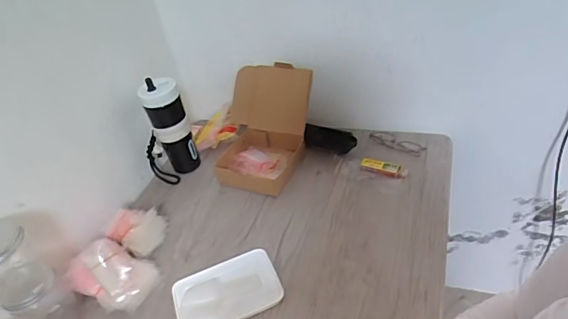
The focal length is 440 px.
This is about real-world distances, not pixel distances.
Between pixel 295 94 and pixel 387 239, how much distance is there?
399 mm

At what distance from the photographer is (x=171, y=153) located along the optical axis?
103.4 centimetres

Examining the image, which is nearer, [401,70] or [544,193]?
[401,70]

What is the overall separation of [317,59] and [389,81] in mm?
184

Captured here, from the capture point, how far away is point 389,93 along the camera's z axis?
1036 mm

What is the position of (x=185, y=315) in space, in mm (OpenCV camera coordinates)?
(-170, 271, 765)

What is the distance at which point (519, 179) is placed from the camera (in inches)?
44.79

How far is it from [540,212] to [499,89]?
37.4 centimetres

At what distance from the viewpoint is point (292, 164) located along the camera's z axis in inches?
39.47

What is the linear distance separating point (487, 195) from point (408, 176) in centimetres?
34.4

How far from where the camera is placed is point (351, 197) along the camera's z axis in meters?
0.939

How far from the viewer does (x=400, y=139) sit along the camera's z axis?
3.426ft

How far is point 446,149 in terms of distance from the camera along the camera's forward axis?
3.498ft

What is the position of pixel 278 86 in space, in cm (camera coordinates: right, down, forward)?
(-1.2, -17.3, 104.0)

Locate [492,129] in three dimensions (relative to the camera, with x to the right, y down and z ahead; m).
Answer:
(0.506, -0.072, 1.068)

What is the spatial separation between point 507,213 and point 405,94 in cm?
46.6

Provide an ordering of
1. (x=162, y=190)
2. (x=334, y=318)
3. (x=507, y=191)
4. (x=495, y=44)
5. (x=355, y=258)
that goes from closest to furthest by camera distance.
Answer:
(x=334, y=318)
(x=355, y=258)
(x=495, y=44)
(x=162, y=190)
(x=507, y=191)

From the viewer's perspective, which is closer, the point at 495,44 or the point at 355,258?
the point at 355,258

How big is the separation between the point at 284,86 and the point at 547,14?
548mm

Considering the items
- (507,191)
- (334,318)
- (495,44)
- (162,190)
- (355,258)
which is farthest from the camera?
(507,191)

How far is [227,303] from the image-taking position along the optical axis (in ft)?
2.523

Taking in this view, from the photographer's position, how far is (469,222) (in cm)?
123.4

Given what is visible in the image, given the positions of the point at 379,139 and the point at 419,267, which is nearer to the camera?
the point at 419,267
